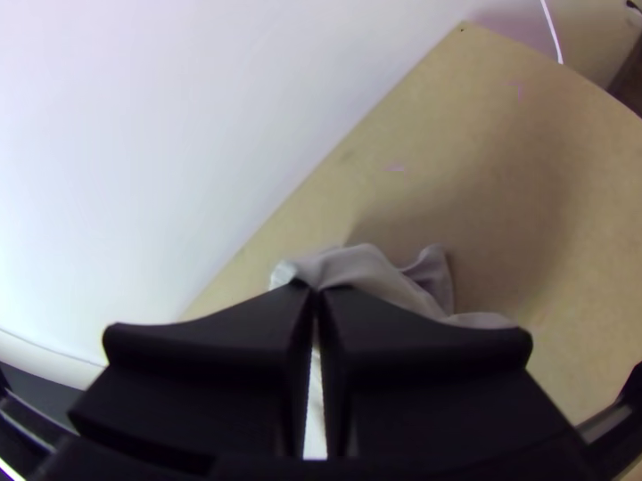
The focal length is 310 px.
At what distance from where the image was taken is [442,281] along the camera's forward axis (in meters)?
0.299

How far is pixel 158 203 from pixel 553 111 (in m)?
0.641

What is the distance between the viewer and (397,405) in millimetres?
38

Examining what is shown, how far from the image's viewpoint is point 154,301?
732 mm

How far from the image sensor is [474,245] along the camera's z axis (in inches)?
11.39

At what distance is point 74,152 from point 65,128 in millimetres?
49

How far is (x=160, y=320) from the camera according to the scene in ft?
2.628

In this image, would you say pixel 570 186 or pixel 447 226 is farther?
pixel 447 226

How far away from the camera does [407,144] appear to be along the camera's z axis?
394 millimetres

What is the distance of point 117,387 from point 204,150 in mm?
508

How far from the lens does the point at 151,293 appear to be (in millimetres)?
706

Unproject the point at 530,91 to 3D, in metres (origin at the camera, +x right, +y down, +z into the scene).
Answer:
(0.251, -0.167, 0.268)

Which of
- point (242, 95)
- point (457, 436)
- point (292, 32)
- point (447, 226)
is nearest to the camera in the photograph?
point (457, 436)

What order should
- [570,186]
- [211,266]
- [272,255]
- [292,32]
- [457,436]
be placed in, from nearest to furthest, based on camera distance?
[457,436], [570,186], [292,32], [272,255], [211,266]

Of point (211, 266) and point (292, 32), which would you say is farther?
point (211, 266)

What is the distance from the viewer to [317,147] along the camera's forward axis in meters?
0.537

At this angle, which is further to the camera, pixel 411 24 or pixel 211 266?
pixel 211 266

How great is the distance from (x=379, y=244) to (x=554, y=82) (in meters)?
0.304

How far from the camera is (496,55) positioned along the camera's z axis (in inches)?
12.21

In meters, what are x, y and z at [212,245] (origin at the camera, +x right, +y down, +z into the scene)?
(-0.236, 0.014, 0.642)

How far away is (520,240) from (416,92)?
277 millimetres

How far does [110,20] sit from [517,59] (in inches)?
22.44

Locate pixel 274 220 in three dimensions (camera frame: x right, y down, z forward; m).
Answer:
(-0.089, -0.038, 0.577)
